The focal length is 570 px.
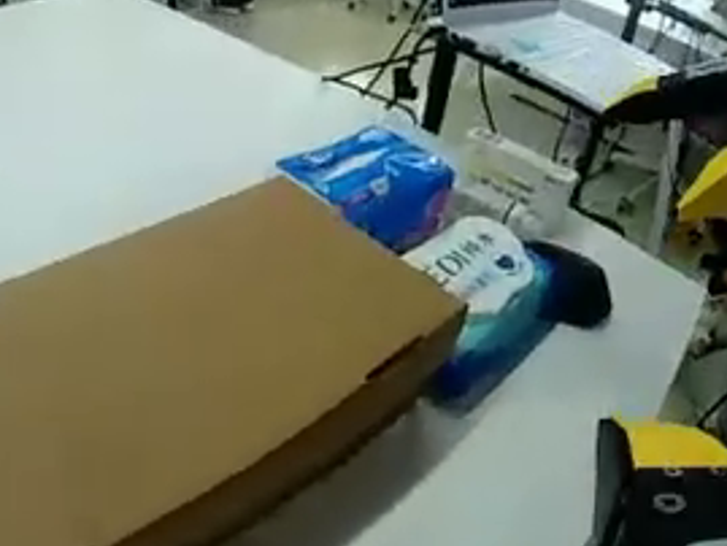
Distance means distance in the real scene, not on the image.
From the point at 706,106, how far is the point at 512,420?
241mm

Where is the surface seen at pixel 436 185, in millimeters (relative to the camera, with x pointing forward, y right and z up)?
(483, 63, 73)

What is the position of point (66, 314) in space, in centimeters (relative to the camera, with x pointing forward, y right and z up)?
(24.5, -13.9, -2.4)

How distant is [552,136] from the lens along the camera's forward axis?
256.5 cm

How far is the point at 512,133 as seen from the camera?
2.507 meters

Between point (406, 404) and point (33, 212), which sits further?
point (33, 212)

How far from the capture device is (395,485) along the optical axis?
1.045ft

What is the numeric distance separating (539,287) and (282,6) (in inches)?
142.12

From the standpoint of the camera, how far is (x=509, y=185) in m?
0.534

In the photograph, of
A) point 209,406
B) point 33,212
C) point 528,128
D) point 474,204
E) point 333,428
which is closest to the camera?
point 209,406

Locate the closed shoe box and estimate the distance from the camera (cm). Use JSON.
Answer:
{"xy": [152, 385], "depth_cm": 23.1}

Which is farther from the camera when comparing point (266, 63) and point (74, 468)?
point (266, 63)

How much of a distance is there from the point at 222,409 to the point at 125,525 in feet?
0.217

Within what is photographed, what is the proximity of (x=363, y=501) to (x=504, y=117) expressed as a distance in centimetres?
257.0

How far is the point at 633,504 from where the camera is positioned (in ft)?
0.284

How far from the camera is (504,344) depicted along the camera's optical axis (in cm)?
37.8

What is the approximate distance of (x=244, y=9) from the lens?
10.801ft

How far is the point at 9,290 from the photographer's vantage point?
0.247m
